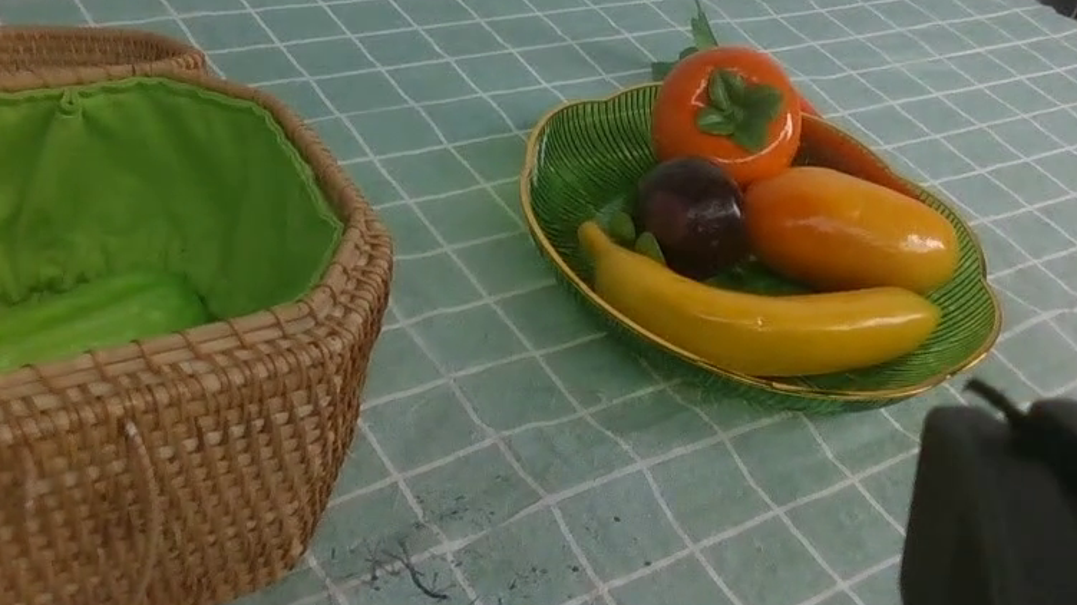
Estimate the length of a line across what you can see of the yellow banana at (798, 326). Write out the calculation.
True size ≈ 15.7 cm
Edges: (592, 282), (910, 350)
Size in the image = sqrt((910 - 592)^2 + (350 - 282)^2) = 325 px
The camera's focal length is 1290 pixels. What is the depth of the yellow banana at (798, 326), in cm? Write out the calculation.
Distance from the camera = focal length * true size / size in the image = 1290 * 15.7 / 325 = 62.3 cm
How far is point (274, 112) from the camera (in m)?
0.491
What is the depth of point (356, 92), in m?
0.797
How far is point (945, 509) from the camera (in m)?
0.106
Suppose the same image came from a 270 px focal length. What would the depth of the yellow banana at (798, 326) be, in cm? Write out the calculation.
Distance from the camera = focal length * true size / size in the image = 270 * 15.7 / 325 = 13.0 cm
